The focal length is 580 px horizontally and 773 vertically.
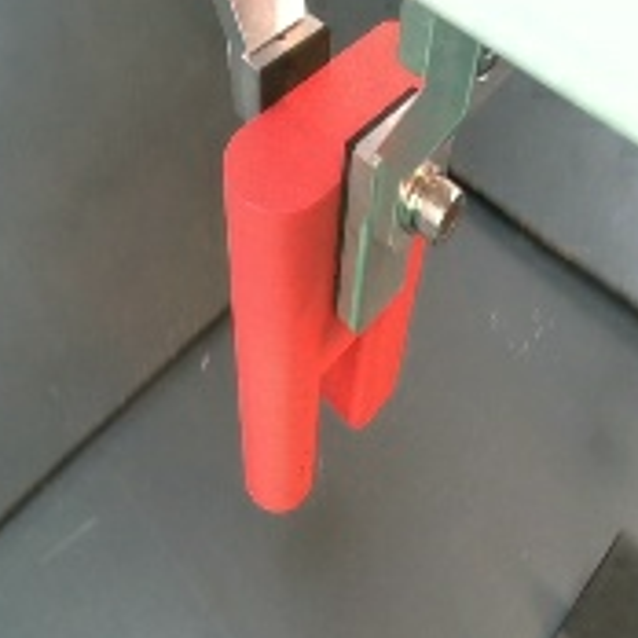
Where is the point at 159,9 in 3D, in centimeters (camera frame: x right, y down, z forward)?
(-8.5, -12.3, 30.6)

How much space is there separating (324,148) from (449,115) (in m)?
0.03

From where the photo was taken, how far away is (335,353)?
0.17m

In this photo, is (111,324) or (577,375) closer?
(111,324)

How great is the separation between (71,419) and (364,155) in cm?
21.6

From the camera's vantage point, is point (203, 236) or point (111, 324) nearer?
point (111, 324)

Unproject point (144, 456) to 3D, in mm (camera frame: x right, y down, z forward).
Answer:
(-90, 53, 289)

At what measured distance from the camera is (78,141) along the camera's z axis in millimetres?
283

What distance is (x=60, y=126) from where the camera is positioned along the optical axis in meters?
0.28

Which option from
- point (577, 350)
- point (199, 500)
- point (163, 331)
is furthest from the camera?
point (577, 350)

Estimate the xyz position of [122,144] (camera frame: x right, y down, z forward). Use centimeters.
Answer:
(-10.2, -6.7, 29.5)

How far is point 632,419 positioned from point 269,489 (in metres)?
0.21

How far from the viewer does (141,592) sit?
0.836 ft

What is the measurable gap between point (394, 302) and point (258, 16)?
0.08 m

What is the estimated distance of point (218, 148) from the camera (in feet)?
1.06

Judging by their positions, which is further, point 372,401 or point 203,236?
point 203,236

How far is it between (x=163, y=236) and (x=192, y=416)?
74 millimetres

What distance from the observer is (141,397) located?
30.6 cm

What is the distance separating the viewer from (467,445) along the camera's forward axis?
295 mm

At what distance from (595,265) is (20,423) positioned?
0.32 meters

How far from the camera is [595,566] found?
0.27 m

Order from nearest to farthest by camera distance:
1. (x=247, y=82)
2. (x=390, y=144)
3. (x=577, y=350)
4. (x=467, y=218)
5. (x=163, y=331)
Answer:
(x=390, y=144) < (x=247, y=82) < (x=163, y=331) < (x=577, y=350) < (x=467, y=218)

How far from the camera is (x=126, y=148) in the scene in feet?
0.97
